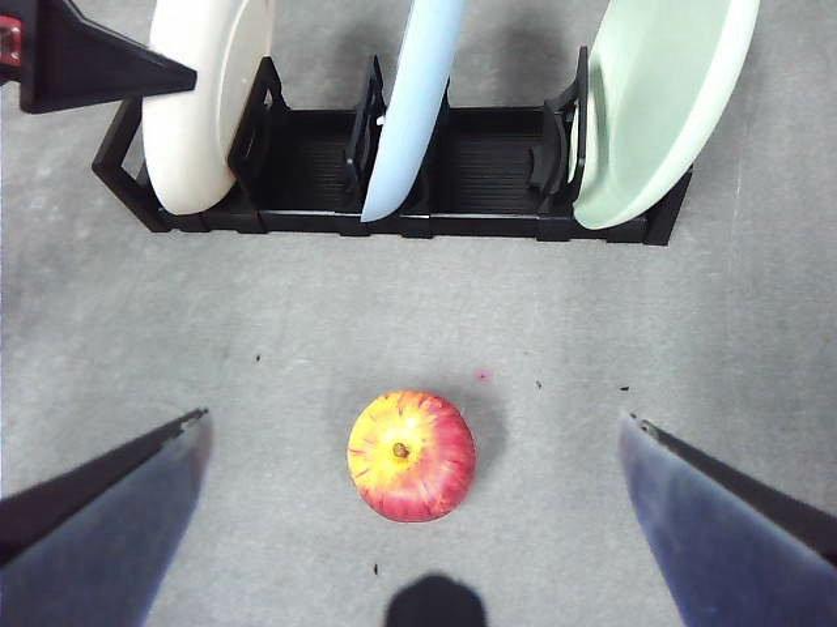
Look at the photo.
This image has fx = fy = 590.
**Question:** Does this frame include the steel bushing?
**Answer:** nope

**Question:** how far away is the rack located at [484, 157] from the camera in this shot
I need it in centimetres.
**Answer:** The range from the camera to the rack located at [484, 157] is 46.4 cm.

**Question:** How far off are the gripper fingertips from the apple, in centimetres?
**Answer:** The apple lies roughly 18.7 cm from the fingertips.

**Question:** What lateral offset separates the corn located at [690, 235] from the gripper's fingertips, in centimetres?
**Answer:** I don't see the corn anywhere in the frame.

